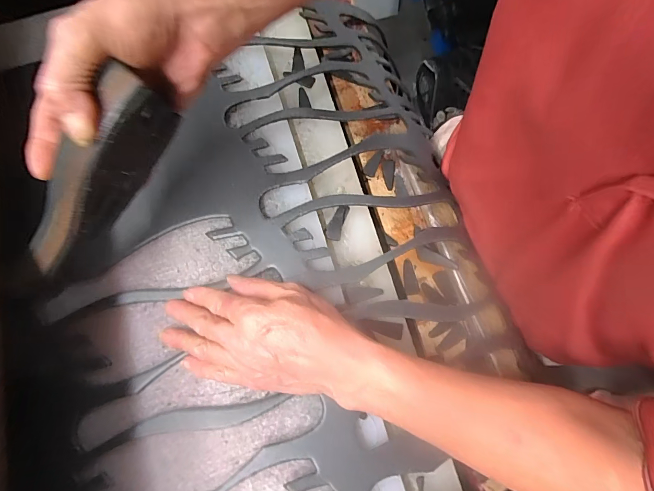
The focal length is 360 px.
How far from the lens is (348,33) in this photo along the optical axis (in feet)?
1.52

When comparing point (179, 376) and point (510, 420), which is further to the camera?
point (179, 376)

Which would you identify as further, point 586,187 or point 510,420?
point 510,420

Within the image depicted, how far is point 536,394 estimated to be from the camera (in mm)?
266

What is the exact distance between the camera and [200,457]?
1.003 ft

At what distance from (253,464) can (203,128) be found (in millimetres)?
320

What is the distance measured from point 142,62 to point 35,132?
9.0cm

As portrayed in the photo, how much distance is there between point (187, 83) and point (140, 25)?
0.156 ft

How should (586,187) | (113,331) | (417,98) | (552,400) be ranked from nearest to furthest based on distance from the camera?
(586,187), (552,400), (113,331), (417,98)

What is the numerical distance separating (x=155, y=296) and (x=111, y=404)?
99 mm

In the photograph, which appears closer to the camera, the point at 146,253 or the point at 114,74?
the point at 114,74

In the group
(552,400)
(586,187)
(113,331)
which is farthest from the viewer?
(113,331)

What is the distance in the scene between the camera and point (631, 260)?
7.92 inches

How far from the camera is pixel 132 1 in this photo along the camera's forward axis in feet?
0.67

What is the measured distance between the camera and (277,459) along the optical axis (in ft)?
0.96

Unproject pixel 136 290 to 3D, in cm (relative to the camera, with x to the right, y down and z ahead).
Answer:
(-18.3, 4.3, 34.4)

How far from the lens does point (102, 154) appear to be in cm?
22.3

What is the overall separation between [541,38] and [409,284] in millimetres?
254

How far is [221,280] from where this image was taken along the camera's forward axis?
346 mm

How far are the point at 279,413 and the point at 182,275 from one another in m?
0.16

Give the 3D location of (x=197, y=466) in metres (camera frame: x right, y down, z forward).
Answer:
(-0.109, 0.187, 0.303)

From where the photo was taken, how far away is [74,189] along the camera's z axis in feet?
0.77

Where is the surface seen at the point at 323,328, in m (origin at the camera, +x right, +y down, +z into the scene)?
(-0.003, 0.065, 0.283)
